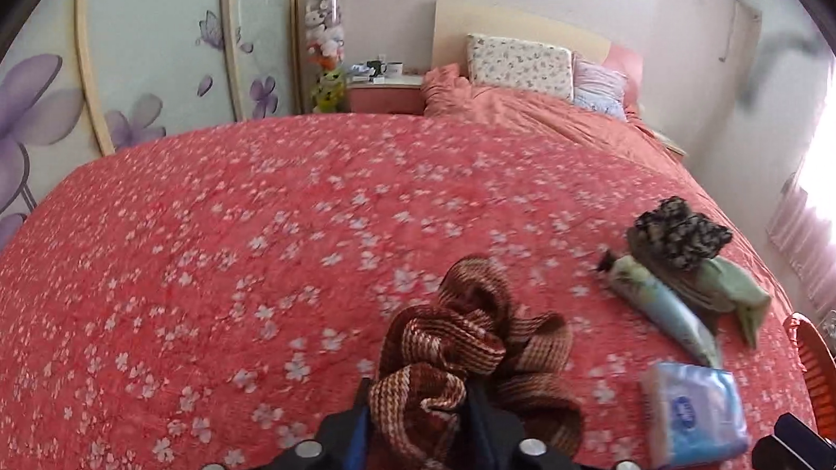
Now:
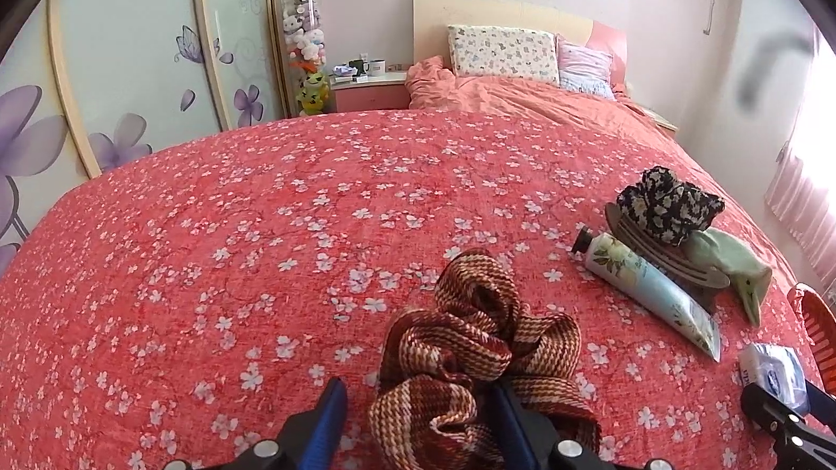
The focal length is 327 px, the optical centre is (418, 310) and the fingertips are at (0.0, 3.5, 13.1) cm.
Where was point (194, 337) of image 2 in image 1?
[231, 324]
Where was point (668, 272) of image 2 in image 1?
[679, 295]
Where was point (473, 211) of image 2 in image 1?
[507, 225]
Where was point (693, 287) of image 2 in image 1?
[700, 310]
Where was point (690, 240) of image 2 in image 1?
[699, 266]
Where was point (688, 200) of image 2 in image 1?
[701, 230]
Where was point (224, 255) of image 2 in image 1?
[261, 244]
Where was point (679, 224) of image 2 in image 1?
[691, 252]
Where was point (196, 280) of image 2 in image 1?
[232, 266]
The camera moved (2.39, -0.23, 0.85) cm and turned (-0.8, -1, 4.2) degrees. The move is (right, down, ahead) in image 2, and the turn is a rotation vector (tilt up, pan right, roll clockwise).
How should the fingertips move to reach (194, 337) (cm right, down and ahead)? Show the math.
In image 1: (231, 324)
Lens distortion: too large to triangulate
Depth by eye ≈ 13.7 cm
Right of the camera ≈ -11.4 cm
Down from the camera ≈ 1.4 cm
Offset = (right, down, depth) - fingertips = (-11.4, 1.4, 13.7) - (0.0, 3.5, 13.1) = (-11.4, -2.1, 0.6) cm
Between the fingers? no
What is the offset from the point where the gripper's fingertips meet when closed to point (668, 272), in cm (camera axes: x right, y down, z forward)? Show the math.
In image 1: (679, 295)
Lens distortion: too large to triangulate
Depth by eye ≈ 16.1 cm
Right of the camera ≈ 15.8 cm
Down from the camera ≈ -2.4 cm
Offset = (right, down, depth) - fingertips = (15.8, -2.4, 16.1) - (0.0, 3.5, 13.1) = (15.8, -5.9, 3.0) cm
Between the fingers? no
